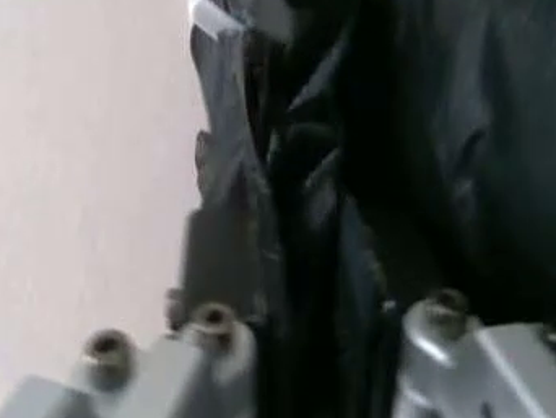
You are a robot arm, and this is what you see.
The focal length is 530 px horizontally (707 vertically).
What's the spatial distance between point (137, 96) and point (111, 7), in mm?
roughly 31mm
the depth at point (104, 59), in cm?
23.0cm.
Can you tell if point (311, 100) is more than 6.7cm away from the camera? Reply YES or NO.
YES
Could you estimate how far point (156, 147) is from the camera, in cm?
The camera is 22.8cm from point (156, 147).
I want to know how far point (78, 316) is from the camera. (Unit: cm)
28.9cm.
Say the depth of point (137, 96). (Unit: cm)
That's 22.7cm.
